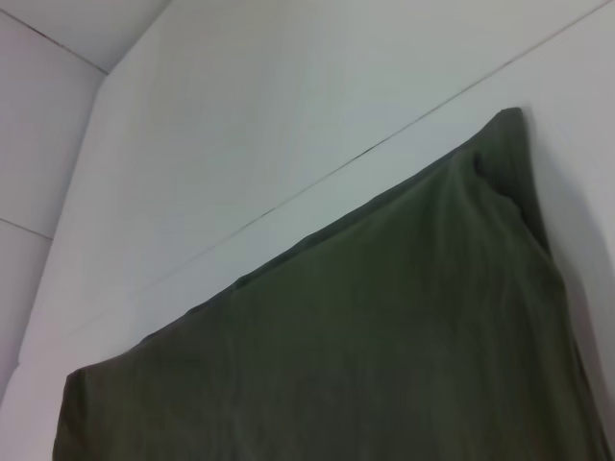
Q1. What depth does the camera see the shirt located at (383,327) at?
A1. approximately 33.6 cm

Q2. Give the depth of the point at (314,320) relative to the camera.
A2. approximately 38.5 cm

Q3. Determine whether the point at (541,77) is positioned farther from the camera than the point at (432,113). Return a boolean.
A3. false

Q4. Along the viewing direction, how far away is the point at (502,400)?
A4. approximately 26.2 cm

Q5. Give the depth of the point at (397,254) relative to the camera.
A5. approximately 35.1 cm

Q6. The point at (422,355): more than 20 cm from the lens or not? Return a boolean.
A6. true

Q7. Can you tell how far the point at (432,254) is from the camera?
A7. approximately 32.8 cm

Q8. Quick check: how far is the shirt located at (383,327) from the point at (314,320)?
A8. approximately 6.3 cm

